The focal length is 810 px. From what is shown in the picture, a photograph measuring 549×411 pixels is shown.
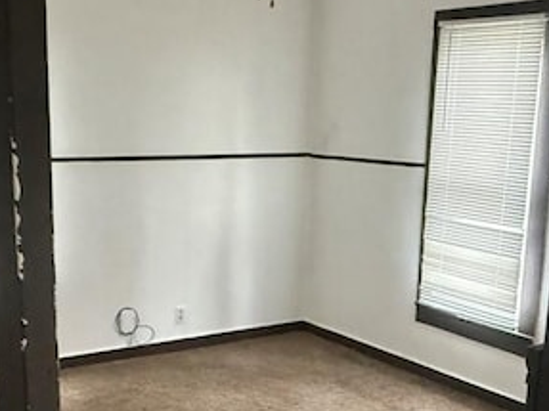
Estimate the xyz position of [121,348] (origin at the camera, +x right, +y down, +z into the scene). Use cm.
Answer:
(-94, 88, 491)

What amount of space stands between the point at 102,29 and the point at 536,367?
3.77 metres

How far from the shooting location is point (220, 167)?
516 cm

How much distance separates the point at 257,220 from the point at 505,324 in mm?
1843

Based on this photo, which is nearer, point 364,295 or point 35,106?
point 35,106

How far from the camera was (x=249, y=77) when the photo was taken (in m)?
5.20

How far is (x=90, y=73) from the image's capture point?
4650mm

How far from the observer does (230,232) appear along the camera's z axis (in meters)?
5.24

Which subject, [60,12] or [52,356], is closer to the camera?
[52,356]

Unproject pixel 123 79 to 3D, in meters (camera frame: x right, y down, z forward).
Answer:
(-0.86, -0.71, 4.76)

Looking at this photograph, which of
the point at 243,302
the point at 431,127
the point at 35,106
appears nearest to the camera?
the point at 35,106

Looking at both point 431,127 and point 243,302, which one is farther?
point 243,302

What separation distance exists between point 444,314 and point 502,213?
0.71 meters

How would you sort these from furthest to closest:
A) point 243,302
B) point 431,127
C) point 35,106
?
point 243,302 → point 431,127 → point 35,106

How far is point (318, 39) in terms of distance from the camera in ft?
17.6

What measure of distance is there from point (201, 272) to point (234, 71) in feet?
4.14

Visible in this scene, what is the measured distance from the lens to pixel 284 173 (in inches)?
213

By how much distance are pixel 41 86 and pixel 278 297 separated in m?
4.59

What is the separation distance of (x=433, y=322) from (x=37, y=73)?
390 centimetres

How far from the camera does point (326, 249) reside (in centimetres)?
541

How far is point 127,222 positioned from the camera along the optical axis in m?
4.85

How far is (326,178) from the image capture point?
5356 millimetres

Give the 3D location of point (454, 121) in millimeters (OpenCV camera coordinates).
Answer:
(967, -444, 4403)
